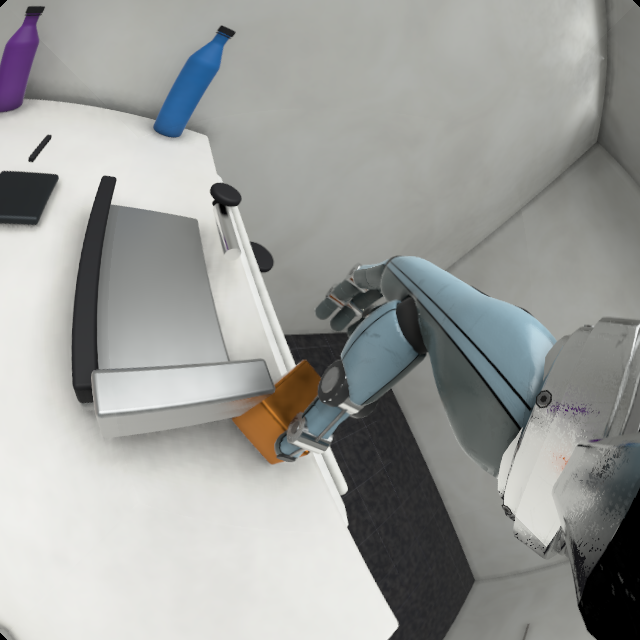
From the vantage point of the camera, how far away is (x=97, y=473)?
0.342 ft

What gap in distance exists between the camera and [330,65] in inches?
15.89

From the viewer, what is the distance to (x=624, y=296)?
0.87m

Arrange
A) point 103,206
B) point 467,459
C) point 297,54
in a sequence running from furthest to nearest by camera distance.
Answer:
point 467,459 → point 297,54 → point 103,206

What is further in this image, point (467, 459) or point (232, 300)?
point (467, 459)

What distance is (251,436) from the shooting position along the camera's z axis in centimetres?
18.3

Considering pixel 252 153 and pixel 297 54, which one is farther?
pixel 252 153

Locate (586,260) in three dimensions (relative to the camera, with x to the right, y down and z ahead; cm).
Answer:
(164.9, -36.8, 105.5)

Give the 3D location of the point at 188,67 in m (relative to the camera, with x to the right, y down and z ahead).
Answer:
(-0.208, -0.399, 0.255)

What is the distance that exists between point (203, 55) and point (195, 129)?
209mm

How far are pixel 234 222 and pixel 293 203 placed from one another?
39.7 centimetres

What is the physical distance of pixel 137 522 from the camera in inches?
4.05

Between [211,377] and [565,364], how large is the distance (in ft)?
0.44

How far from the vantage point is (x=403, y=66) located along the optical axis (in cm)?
43.4

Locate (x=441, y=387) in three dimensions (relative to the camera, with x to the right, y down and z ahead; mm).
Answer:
(36, 20, 72)

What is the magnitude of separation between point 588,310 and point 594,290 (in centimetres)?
13.3

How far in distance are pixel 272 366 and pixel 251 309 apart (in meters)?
0.06

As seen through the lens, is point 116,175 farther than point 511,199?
No

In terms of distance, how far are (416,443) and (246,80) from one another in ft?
7.41

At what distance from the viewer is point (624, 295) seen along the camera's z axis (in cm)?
86.8

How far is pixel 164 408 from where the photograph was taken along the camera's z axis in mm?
98

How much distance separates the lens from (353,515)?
1165mm

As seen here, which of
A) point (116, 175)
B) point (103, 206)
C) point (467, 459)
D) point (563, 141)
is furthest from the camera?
point (467, 459)
